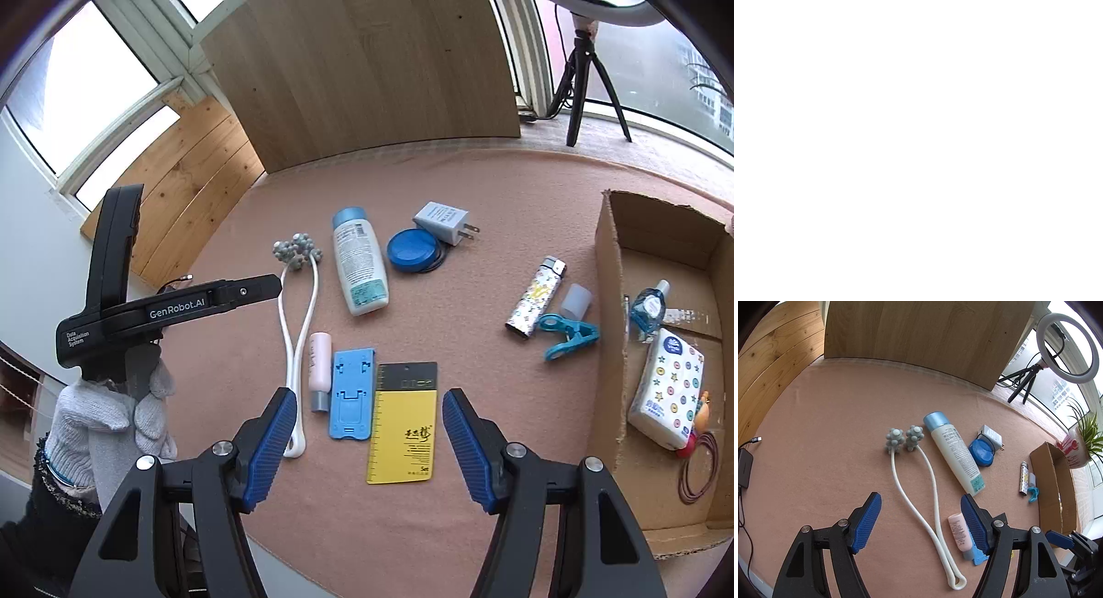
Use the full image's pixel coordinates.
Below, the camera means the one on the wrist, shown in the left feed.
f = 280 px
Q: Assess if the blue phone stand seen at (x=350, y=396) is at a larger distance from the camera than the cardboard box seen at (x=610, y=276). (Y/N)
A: Y
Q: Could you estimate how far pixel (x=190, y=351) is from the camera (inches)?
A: Approximately 14.3 in.
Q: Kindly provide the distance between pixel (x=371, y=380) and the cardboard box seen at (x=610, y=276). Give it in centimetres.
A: The distance is about 20.8 cm.
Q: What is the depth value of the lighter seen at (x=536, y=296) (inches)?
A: Looks like 7.8 in.
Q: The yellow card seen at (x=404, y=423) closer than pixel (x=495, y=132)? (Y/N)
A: Y
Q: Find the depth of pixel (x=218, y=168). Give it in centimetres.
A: Somewhere near 52.5 cm.
